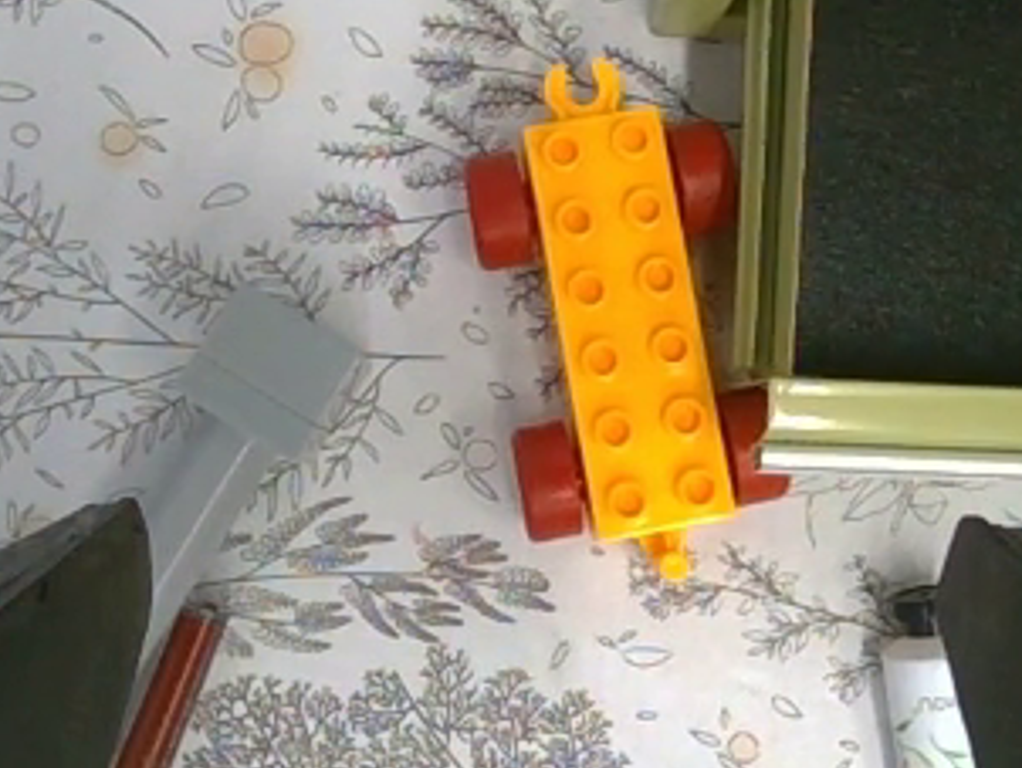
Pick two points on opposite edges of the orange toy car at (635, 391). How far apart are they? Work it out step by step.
True span ≈ 10.8 cm
Edges: (587, 101), (667, 578)
Span in the image = √((667 - 587)² + (578 - 101)²) = 484 px
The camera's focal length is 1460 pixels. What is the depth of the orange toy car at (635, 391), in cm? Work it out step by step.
Depth = focal length · true span / span in the image = 1460 · 10.8 / 484 = 32.6 cm
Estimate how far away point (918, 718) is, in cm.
33.3
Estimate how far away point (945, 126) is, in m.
0.345
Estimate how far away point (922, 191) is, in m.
0.344
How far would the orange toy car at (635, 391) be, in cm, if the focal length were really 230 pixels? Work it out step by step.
Depth = focal length · true span / span in the image = 230 · 10.8 / 484 = 5.1 cm
